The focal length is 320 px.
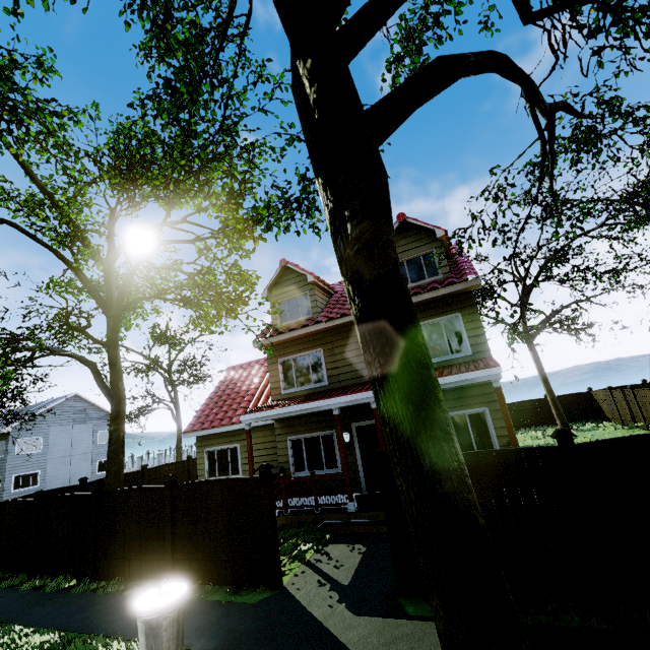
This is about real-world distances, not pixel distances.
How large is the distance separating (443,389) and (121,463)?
1277cm

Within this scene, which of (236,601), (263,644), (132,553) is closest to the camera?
(263,644)

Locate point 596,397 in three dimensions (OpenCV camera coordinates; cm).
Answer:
(1702, 455, 2036)

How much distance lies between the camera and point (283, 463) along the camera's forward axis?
1211 centimetres

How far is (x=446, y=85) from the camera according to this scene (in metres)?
3.99

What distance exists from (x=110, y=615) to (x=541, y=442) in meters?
17.9

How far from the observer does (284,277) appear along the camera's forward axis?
13.7m

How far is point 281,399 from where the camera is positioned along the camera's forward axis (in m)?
12.4

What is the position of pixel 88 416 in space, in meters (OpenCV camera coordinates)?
(-25.20, 9.81, 34.69)

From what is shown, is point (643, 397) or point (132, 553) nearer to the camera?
point (132, 553)

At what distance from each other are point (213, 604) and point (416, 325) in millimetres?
6890

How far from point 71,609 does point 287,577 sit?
186 inches

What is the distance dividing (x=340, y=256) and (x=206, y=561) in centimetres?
761

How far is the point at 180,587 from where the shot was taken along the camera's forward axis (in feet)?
15.9

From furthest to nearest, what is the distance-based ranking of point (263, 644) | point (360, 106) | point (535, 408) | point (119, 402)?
1. point (535, 408)
2. point (119, 402)
3. point (263, 644)
4. point (360, 106)

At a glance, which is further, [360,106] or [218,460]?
[218,460]

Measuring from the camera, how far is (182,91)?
6.78 m

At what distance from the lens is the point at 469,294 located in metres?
10.5

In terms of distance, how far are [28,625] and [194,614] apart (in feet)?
12.4

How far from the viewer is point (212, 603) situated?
6.17 meters

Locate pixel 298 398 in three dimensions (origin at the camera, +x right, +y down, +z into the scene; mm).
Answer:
(-948, 2593, 11445)

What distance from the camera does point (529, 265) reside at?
18.9 metres
